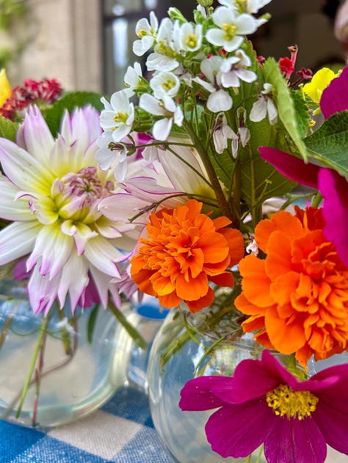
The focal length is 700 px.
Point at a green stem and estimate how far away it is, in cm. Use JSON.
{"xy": [32, 365], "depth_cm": 43.9}
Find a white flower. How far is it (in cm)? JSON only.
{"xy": [214, 85], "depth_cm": 28.0}
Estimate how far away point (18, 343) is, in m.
0.450
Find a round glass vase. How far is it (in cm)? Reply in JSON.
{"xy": [186, 363], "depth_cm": 36.5}
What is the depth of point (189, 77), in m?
0.281
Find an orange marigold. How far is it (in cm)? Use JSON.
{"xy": [186, 256], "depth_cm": 30.7}
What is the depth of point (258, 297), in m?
0.281
